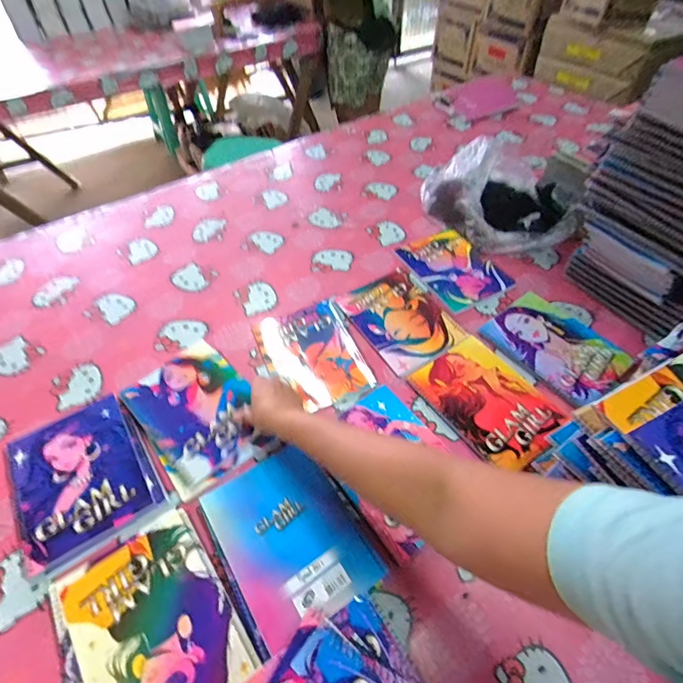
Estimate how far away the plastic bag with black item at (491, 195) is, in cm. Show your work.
Endpoints: (451, 157), (557, 246)
Real size ≈ 28.1 cm
Size in the image = √((557 - 451)² + (246 - 157)²) = 138 px
Focal length ≈ 410 px
Distance from the camera = focal length · real size / size in the image = 410 · 28.1 / 138 = 83.5 cm
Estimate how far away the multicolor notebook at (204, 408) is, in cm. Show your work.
Endpoints: (189, 346), (259, 460)
Real size ≈ 19.5 cm
Size in the image = √((259 - 189)² + (460 - 346)²) = 134 px
Distance from the camera = focal length · real size / size in the image = 410 · 19.5 / 134 = 59.7 cm
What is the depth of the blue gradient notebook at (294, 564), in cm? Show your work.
Endpoints: (238, 474), (329, 615)
Real size ≈ 20.1 cm
Size in the image = √((329 - 238)² + (615 - 474)²) = 168 px
Distance from the camera = focal length · real size / size in the image = 410 · 20.1 / 168 = 49.1 cm
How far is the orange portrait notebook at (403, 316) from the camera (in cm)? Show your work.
Endpoints: (369, 283), (434, 359)
Real size ≈ 17.4 cm
Size in the image = √((434 - 369)² + (359 - 283)²) = 100 px
Distance from the camera = focal length · real size / size in the image = 410 · 17.4 / 100 = 71.3 cm
